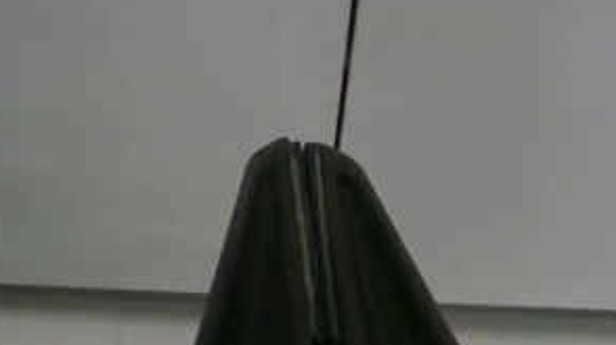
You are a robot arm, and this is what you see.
Is the spot at pixel (143, 3) more in the foreground than the spot at pixel (470, 224)? True or false?
True.
Depth check: is the white cabinet door at (589, 38) in front of the spot at pixel (141, 176) from the camera's point of view? True or false?
True.
Which would the camera see as farther away: the spot at pixel (191, 120) or the spot at pixel (539, 247)?
spot at pixel (539, 247)
Tell me how far into the scene the spot at pixel (149, 277) sits, measured from the camera. Answer in cm. No need to be exact. Just the number.
73
how far is the spot at pixel (470, 224) from the white cabinet door at (589, 38) in real life
Answer in cm. No need to be exact. Just the number.
25
Length of the straight line joining the spot at pixel (191, 120) and the spot at pixel (489, 251) in cm? No need to be exact. Just the number.
35
